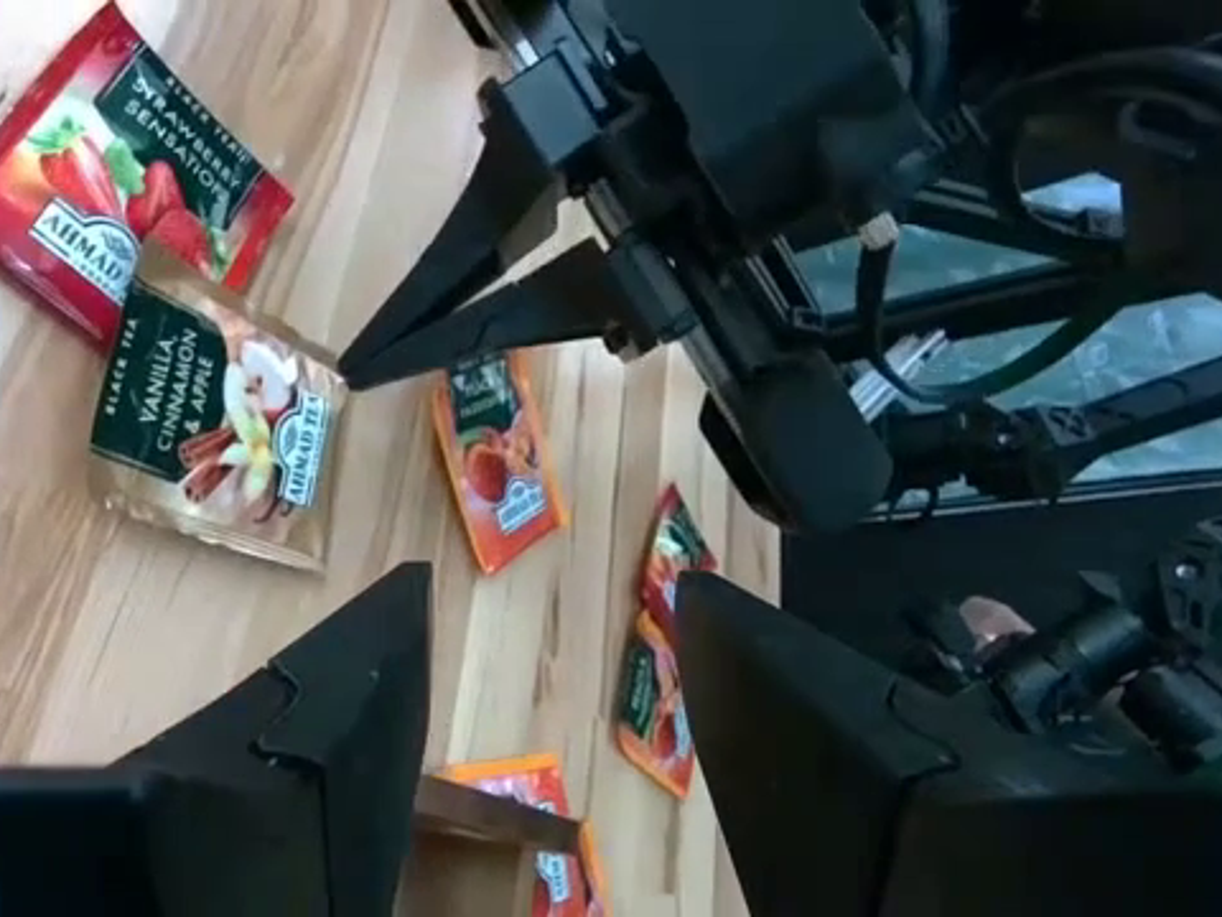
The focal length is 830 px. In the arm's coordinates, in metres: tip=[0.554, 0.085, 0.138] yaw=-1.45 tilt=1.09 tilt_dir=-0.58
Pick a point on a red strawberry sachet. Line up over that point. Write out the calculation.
Red strawberry sachet: at (110, 169)
Where the gripper would land: (105, 688)
Gap right in the image ≈ -0.030 m
Gap up in the image ≈ 0.115 m
Image right, in the arm's axes = (cos(yaw), sin(yaw)) = (cos(-1.45), sin(-1.45)) = (0.121, -0.993)
Image up, in the arm's axes = (-sin(yaw), cos(yaw)) = (0.993, 0.121)
Move = gap right · image right + gap up · image up = -0.030 · (0.121, -0.993) + 0.115 · (0.993, 0.121) = (0.111, 0.044) m
New position = tip + move = (0.554, 0.085) + (0.111, 0.044) = (0.665, 0.129) m
Distance to move = √(0.111² + 0.044²) = 0.119 m
Lined up already (within 0.02 m)? 0.119 ≥ 0.02, so no
